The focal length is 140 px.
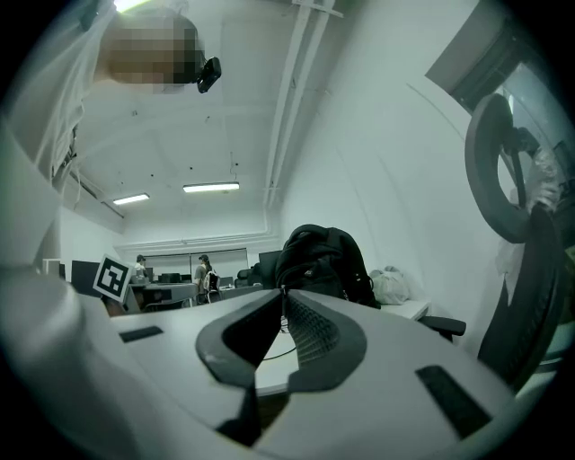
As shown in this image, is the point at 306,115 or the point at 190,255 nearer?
the point at 306,115

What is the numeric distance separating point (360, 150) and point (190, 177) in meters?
3.439

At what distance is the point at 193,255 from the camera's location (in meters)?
3.496

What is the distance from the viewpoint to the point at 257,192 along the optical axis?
3663mm

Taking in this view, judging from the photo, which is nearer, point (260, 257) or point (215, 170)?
point (260, 257)

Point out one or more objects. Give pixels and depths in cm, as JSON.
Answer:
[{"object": "backpack", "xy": [323, 260], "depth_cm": 41.5}]

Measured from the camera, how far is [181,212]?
321.4 centimetres

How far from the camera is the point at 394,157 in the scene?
637 millimetres

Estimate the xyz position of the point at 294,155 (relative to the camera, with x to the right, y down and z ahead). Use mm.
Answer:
(117, -1292, 2273)

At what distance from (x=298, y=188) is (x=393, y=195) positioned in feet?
5.476

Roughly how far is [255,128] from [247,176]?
1.286 m

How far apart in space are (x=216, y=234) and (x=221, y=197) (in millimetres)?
1039

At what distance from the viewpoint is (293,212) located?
264.3cm

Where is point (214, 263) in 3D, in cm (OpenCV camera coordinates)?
(-206.6, 101.7, 348.4)

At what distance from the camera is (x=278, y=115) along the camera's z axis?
53.65 inches

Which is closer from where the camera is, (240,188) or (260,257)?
(260,257)

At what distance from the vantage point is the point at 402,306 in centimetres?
53.1

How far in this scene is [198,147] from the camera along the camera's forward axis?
206.6 cm
